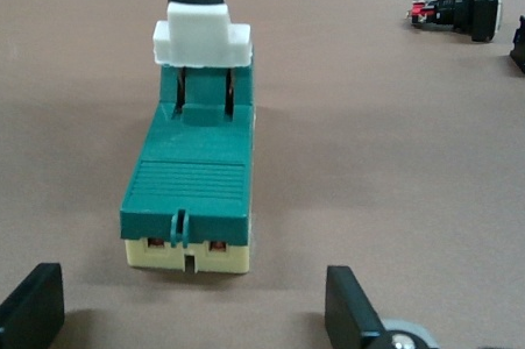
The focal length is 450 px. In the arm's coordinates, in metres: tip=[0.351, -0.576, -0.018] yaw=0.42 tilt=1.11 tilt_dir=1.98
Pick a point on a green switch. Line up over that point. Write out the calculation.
Green switch: pixel (187, 187)
Where the gripper would land: (193, 292)
Error right in the image ≈ -0.001 m
Error up in the image ≈ 0.016 m
Image right, in the arm's axes = (cos(yaw), sin(yaw)) = (cos(0.42), sin(0.42)) = (0.913, 0.408)
Image up, in the arm's axes = (-sin(yaw), cos(yaw)) = (-0.408, 0.913)
Move = error right × image right + error up × image up = -0.001 × (0.913, 0.408) + 0.016 × (-0.408, 0.913) = (-0.007, 0.014) m
Target = tip + move = (0.351, -0.576) + (-0.007, 0.014) = (0.344, -0.562) m
Length of the move = √((-0.007)² + 0.014²) = 0.016 m
Lined up already (within 0.02 m)? 0.016 < 0.02, so yes
